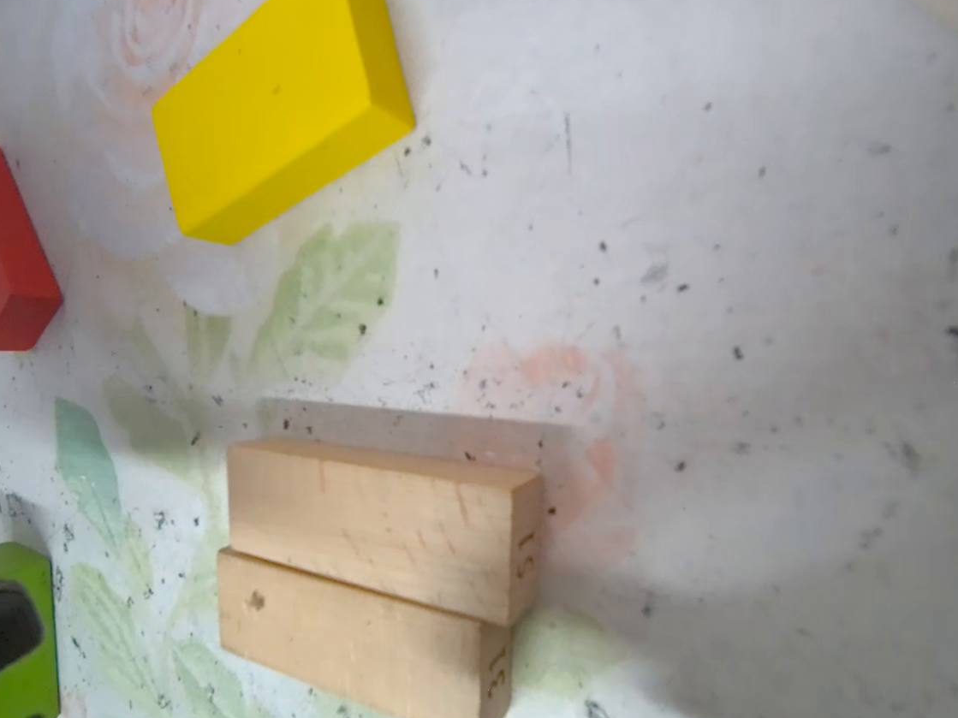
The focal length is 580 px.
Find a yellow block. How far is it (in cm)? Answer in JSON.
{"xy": [291, 103], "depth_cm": 11.5}
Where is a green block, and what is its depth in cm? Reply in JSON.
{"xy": [17, 695], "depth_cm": 20.7}
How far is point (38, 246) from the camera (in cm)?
19.0
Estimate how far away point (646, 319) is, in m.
0.10
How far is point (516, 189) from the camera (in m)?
0.11
